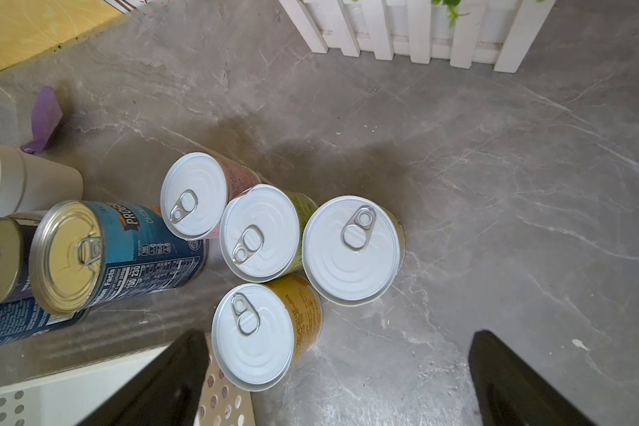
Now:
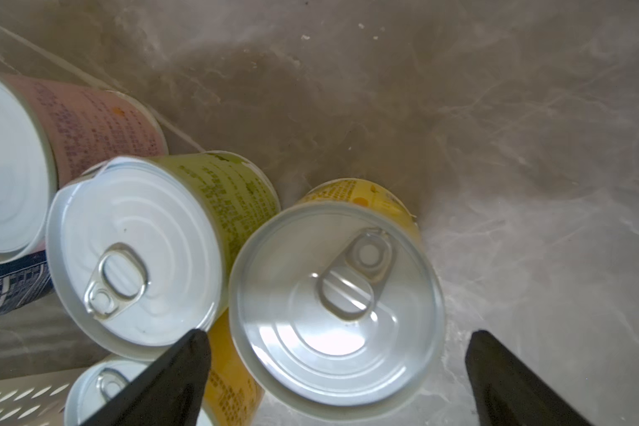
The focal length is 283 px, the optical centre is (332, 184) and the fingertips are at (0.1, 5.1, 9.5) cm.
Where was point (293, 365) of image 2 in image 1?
[330, 278]
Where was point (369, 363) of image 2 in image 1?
[365, 274]
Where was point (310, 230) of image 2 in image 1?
[338, 209]
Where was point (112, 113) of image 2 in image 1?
[244, 173]
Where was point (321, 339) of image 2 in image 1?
[343, 263]
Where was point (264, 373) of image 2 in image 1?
[316, 284]
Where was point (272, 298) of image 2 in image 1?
[321, 243]
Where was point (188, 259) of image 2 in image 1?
[283, 230]
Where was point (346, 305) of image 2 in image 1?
[355, 244]
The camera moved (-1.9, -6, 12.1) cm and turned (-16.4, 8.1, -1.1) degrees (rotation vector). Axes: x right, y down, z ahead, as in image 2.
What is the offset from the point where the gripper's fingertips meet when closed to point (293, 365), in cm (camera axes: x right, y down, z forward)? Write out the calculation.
Match in image 1: (330, 278)
Lens distortion: small
Corrected for the turn = (330, 278) rotated by (16.4, -8.1, 1.1) degrees = (290, 194)
Disparity in y = 194 − 365 = -171 px
Pixels from centre = 194 − 184 = 10 px
Depth = (focal length × move down − pixels from centre × move ahead) / disparity = (283 × (-6) − 10 × 12.1) / (-171) = (-1698 − 121) / (-171) = -1819 / (-171) = 10.6 cm
Right of the camera ≈ -1.5 cm
Down from the camera ≈ 6.3 cm
Offset = (right, down, depth) − fingertips = (-1.5, 6.3, 10.6) − (0.1, 5.1, 9.5) = (-1.6, 1.2, 1.1) cm
Between the fingers? maybe
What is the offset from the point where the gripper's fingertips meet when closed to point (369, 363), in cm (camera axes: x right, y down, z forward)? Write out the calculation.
Match in image 1: (365, 274)
Lens distortion: small
Corrected for the turn = (365, 274) rotated by (16.4, -8.1, 1.1) degrees = (323, 190)
Disparity in y = 190 − 363 = -173 px
Pixels from centre = 190 − 184 = 6 px
Depth = (focal length × move down − pixels from centre × move ahead) / disparity = (283 × (-6) − 6 × 12.1) / (-173) = (-1698 − 72.6) / (-173) = -1770.6 / (-173) = 10.2 cm
Right of the camera ≈ 1.3 cm
Down from the camera ≈ 6.1 cm
Offset = (right, down, depth) − fingertips = (1.3, 6.1, 10.2) − (0.1, 5.1, 9.5) = (1.2, 1.0, 0.7) cm
Between the fingers? maybe
